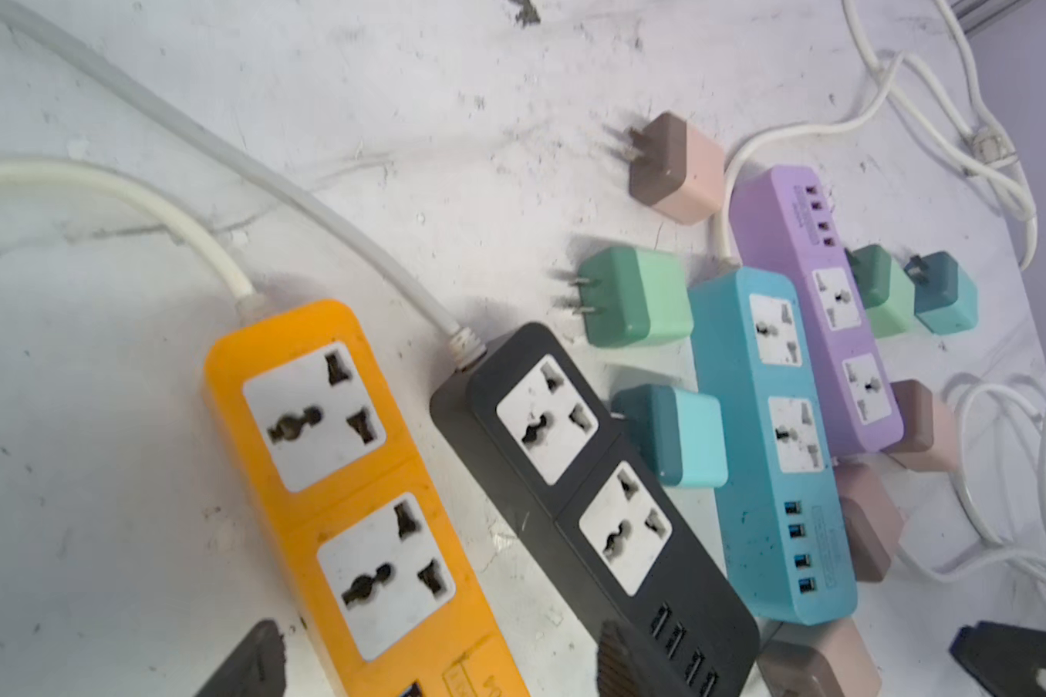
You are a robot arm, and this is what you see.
Query: If you swept your eyes down from the top edge of the picture, which of the blue power strip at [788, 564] or the green plug at [634, 281] would you come to first?
Result: the green plug
Query: If this photo were turned upside down, which would then appear lower in it: the cyan plug at [675, 426] or the green plug at [634, 281]?
Result: the green plug
Query: If you crop this photo from the top edge downward, is the blue power strip the last of the two to be cut away, compared with the cyan plug at [675, 426]?
Result: yes
